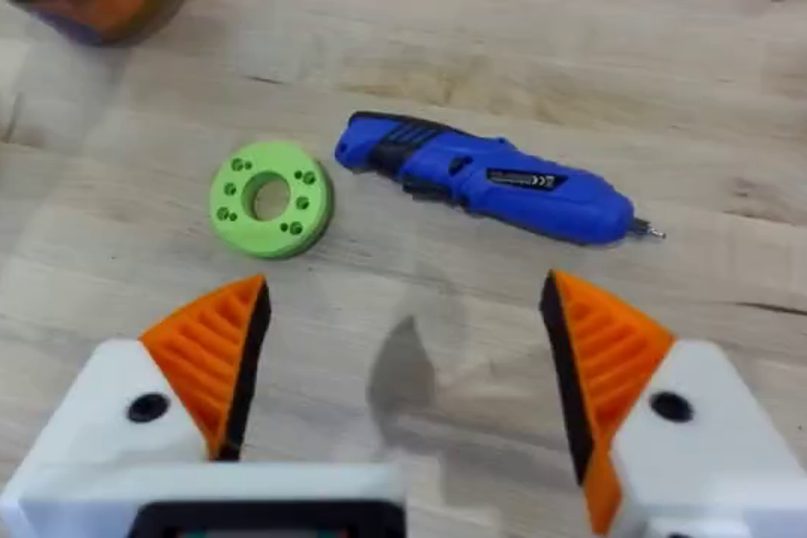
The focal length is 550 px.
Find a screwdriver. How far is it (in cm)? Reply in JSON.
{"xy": [486, 180], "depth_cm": 35.8}
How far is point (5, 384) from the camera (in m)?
0.423
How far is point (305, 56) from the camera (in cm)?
44.1
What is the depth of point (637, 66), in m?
0.402
